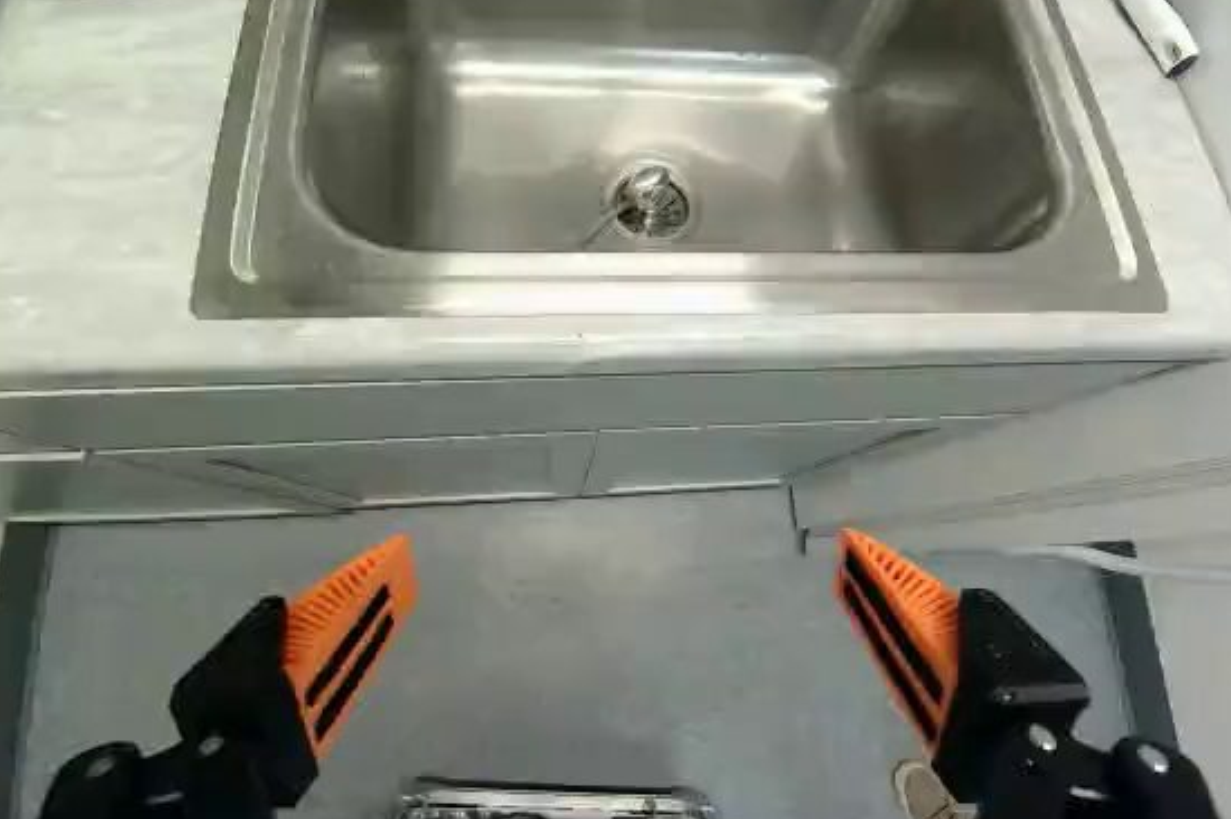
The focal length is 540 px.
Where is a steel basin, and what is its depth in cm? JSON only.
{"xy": [827, 43], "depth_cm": 61.8}
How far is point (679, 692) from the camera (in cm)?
110.7
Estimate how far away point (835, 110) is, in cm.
64.5
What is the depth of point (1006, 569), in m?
1.319
